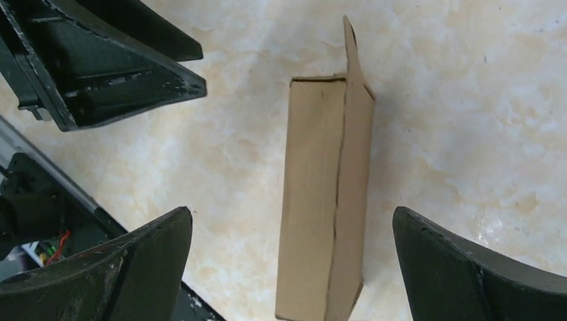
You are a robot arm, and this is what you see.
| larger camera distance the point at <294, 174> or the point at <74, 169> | the point at <74, 169> |
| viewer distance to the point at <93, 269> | 0.080 m |
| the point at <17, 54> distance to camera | 0.175 m |
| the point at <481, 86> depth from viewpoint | 0.276 m |
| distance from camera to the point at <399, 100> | 0.300 m |
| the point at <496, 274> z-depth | 0.072 m |
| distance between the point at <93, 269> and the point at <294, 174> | 0.171 m |
